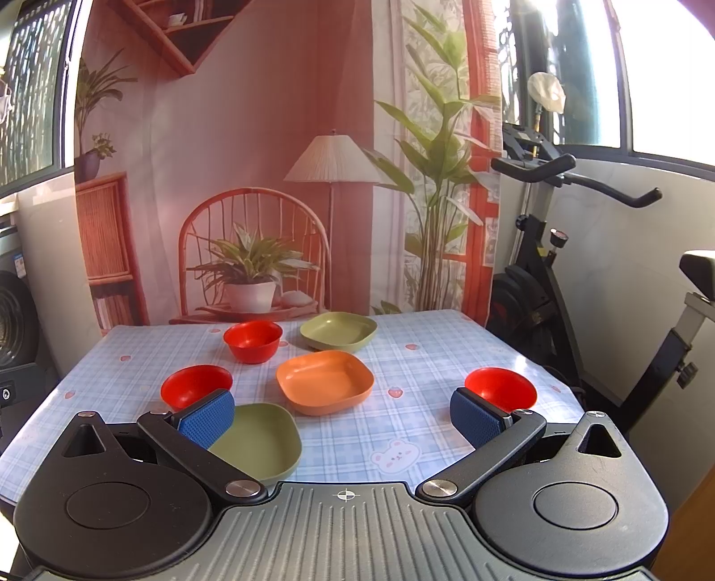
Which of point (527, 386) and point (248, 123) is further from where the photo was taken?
point (248, 123)

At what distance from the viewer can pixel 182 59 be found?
618mm

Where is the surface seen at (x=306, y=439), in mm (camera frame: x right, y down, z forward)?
(-52, 183, 454)

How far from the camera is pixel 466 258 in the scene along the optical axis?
0.950 meters

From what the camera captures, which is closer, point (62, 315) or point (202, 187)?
point (202, 187)

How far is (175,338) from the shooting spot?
2.397 ft

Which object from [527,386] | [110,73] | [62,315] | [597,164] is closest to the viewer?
[527,386]

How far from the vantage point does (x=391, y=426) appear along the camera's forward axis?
0.476m

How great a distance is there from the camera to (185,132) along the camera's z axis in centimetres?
70.8

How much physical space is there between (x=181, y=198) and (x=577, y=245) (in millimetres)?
1322

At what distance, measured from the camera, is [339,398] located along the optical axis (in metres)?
0.540

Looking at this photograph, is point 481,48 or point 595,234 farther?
point 595,234

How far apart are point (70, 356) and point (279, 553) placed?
1.895 m

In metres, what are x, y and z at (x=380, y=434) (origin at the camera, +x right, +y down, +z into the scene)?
(0.054, 0.177, 0.462)

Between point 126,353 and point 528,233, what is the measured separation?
3.884 feet

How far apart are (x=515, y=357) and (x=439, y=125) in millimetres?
635

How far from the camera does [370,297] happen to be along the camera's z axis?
977 mm

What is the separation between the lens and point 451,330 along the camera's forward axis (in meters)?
0.763

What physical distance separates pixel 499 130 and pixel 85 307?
178.6cm

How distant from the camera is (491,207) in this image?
0.902m

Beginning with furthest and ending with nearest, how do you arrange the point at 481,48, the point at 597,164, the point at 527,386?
the point at 597,164 > the point at 481,48 > the point at 527,386

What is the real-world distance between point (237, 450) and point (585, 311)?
1.188m

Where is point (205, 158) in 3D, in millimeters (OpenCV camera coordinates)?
(-354, -395, 746)
